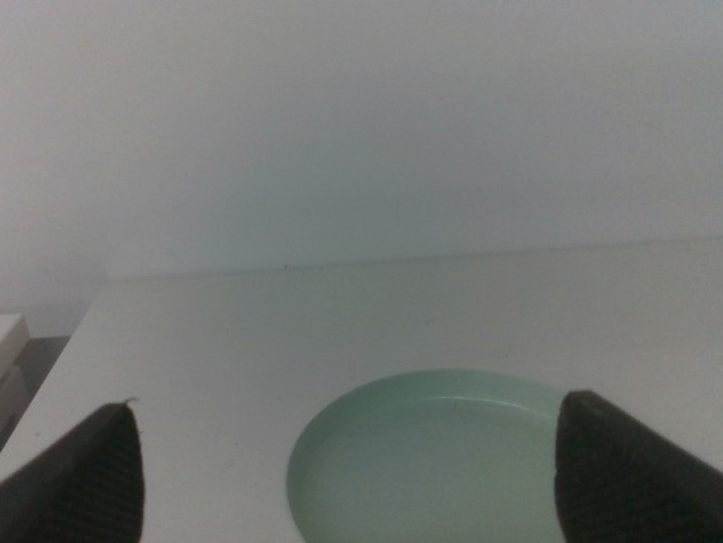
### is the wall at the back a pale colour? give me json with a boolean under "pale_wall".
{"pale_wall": true}

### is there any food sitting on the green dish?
no, there's no food visible on the green dish.

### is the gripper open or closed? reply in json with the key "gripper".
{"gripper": "open"}

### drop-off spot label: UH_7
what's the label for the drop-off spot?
the drop-off spot label is UH_7.

### In this picture, how far from the camera is the spot at pixel [460, 50]? (Unit: metres)
0.582 m

### How far off is the mint bowl at [427, 451] from whoever took this picture? (Unit: metres)
0.406 m

### Tell me: the spot at pixel [332, 115] or the spot at pixel [193, 433], which is nearer the camera?
the spot at pixel [193, 433]

